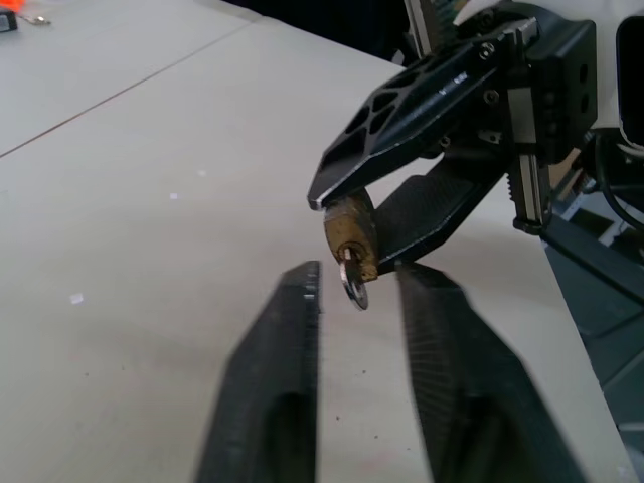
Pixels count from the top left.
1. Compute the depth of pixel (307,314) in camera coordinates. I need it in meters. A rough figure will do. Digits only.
0.07
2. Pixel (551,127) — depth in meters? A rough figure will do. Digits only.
0.12
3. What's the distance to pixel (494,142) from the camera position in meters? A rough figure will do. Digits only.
0.14
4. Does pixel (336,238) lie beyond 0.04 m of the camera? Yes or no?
Yes.
